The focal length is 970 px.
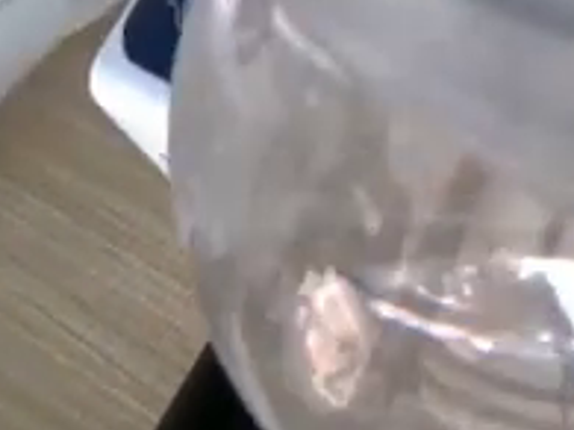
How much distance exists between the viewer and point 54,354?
0.30 meters

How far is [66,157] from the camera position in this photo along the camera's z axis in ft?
1.07

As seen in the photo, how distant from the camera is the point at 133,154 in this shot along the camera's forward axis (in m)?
0.32

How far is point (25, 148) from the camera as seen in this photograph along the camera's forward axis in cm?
33.4

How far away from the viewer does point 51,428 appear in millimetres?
287
